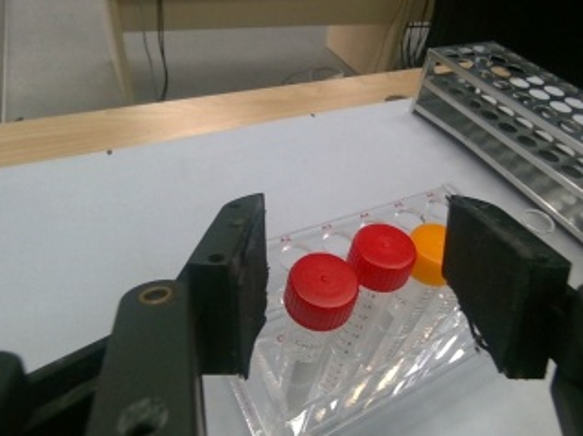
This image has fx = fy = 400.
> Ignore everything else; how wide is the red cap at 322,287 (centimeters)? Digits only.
2.0
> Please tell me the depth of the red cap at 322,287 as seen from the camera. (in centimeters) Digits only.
11.2
